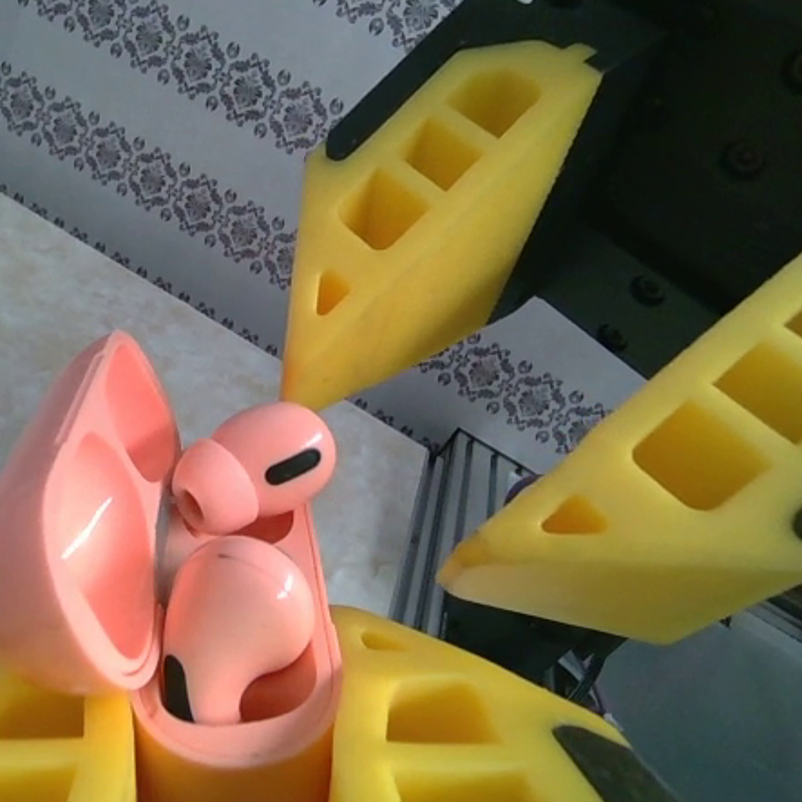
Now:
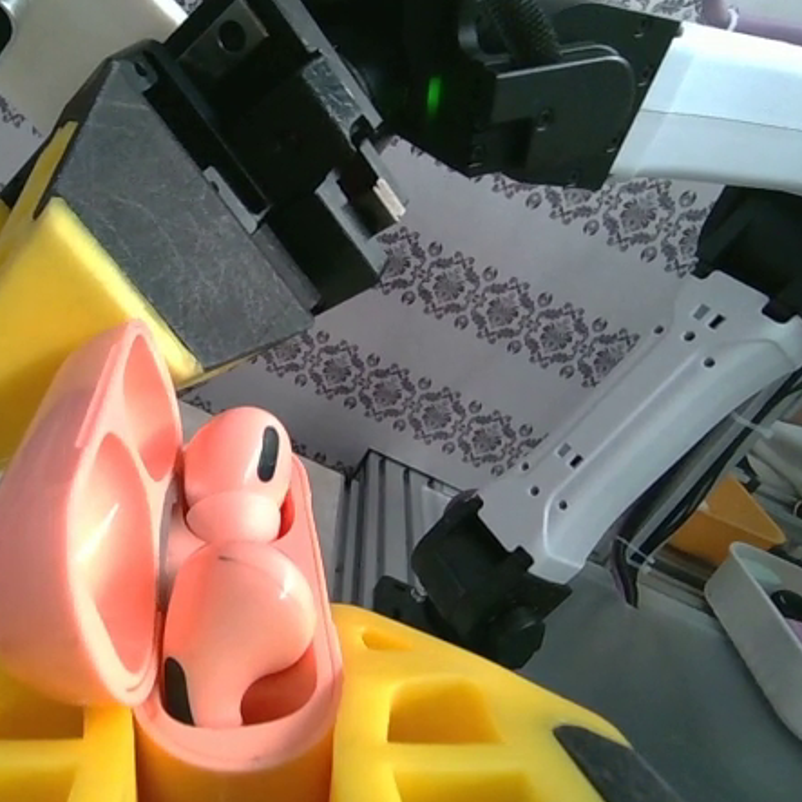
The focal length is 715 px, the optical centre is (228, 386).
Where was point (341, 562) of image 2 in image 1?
[418, 531]
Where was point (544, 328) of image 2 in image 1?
hidden
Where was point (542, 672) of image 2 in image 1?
[615, 671]
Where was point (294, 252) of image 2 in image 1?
moved
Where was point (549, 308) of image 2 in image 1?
hidden
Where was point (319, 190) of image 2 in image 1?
moved
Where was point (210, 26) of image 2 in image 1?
moved
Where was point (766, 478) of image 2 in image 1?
out of view
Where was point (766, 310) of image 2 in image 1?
out of view
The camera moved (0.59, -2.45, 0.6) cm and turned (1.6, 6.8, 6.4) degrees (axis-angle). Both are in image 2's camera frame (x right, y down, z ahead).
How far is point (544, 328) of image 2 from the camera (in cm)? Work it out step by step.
In image 1: hidden, so can't triangulate
Depth by eye: about 70.7 cm
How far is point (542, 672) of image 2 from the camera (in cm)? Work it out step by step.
In image 1: (615, 671)
Lens distortion: small
Corrected for the turn = (615, 671) rotated by (-1.6, -6.8, -6.4) degrees = (543, 639)
Parallax in y = 639 - 672 = -33 px
Pixels from centre = 639 - 386 = 253 px
Depth = (focal length * move down - pixels from centre * move ahead) / parallax = (715 * (-2.45) - 253 * 0.6) / (-33) = (-1751.75 - 151.8) / (-33) = -1903.55 / (-33) = 57.7 cm
